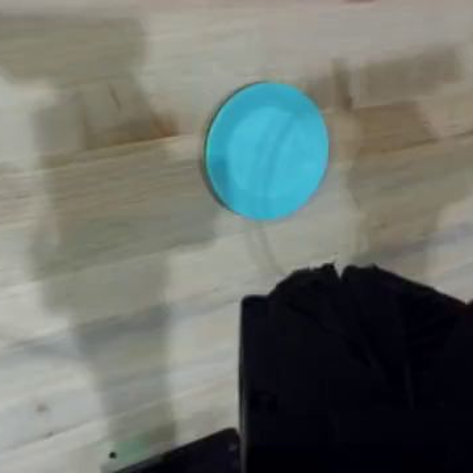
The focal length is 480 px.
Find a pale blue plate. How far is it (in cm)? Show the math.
Location: (267, 133)
Edges: (266, 83), (266, 218)
Size in the image = 218 - 83 = 135 px
Real size: about 11.3 cm
Distance = focal length * real size / size in the image = 480 * 11.3 / 135 = 40.2 cm
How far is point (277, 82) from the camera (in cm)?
40.1
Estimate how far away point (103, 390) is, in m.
0.41
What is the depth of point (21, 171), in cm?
34.3
